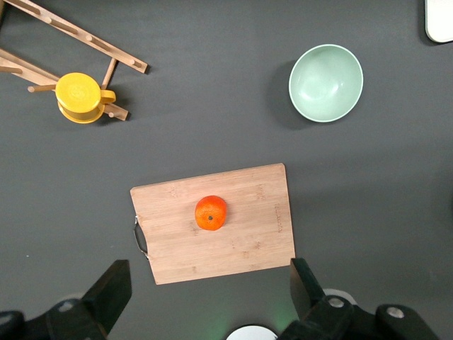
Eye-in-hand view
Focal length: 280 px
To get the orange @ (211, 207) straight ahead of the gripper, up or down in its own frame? down
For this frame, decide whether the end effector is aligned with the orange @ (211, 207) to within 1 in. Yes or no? no
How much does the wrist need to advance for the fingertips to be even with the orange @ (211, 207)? roughly 0.373 m
